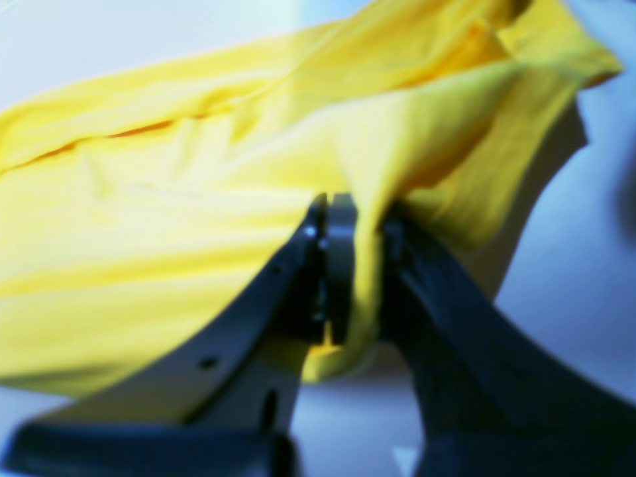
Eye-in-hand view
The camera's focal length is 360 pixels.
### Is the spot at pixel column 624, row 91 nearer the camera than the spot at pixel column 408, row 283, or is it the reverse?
spot at pixel column 408, row 283

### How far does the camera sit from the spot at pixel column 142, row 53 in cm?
38.9

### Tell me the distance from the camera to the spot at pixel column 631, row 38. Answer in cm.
20.6

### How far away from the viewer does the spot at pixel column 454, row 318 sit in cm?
6.6

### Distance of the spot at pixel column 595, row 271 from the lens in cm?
18.9

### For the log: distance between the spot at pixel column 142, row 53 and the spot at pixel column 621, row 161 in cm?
42.9

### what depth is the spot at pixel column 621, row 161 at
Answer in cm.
19.6

